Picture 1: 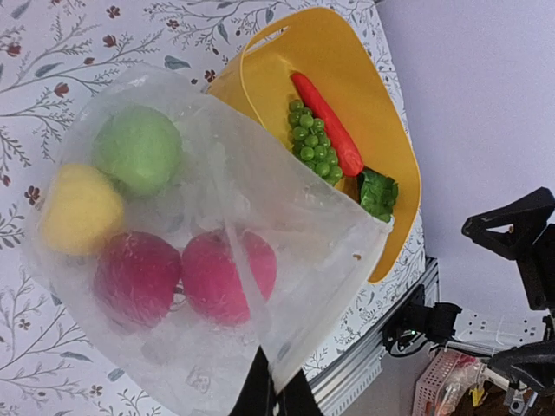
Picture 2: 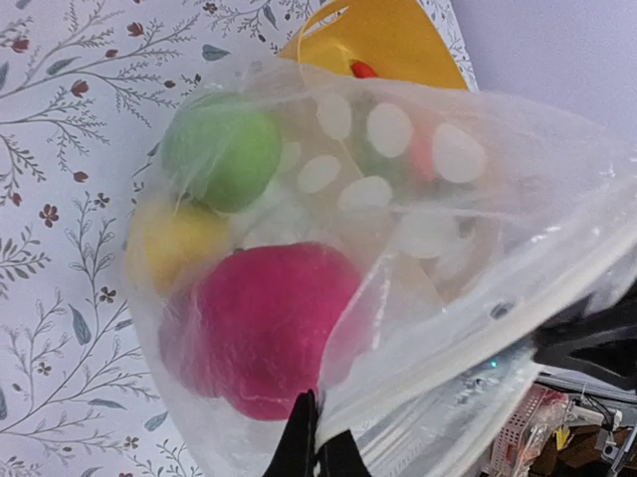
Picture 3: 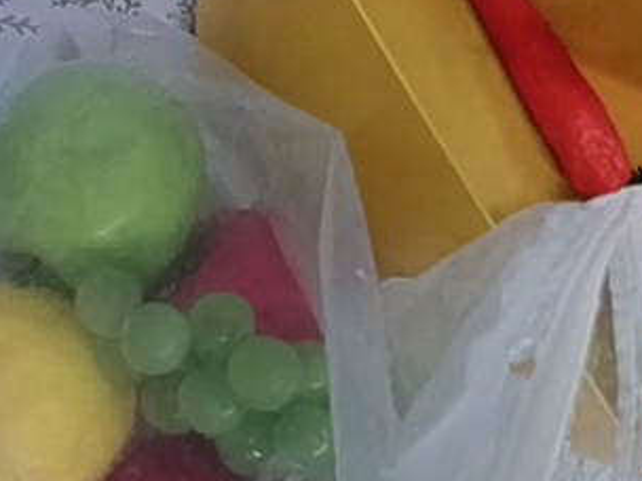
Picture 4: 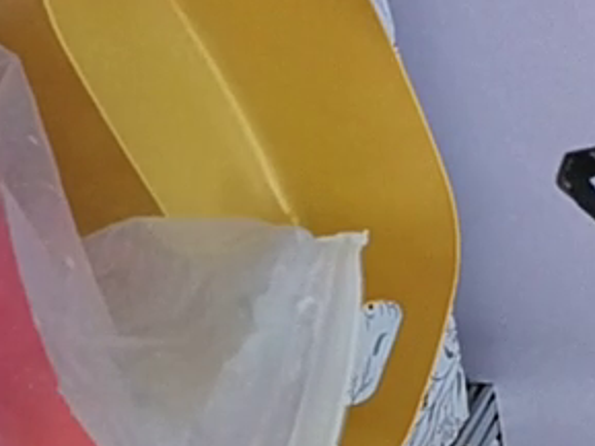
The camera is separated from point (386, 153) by 0.438 meters.
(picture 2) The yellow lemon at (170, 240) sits 0.172 meters from the camera.
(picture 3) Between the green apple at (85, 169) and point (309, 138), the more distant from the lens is point (309, 138).
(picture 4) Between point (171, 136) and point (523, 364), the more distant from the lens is point (523, 364).
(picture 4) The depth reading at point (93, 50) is 0.353 meters.
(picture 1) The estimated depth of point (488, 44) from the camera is 0.470 meters.
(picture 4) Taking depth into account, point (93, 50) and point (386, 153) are 0.190 meters apart.
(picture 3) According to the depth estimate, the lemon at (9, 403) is 0.184 meters from the camera.
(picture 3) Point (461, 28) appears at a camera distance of 0.371 meters.
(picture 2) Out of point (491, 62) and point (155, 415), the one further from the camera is point (491, 62).
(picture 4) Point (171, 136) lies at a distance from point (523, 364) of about 0.565 meters.
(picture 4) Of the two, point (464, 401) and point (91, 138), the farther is point (464, 401).
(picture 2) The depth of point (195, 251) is 0.170 meters.
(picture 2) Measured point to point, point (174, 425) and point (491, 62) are 0.797 meters apart.
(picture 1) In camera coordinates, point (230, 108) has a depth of 0.230 meters.
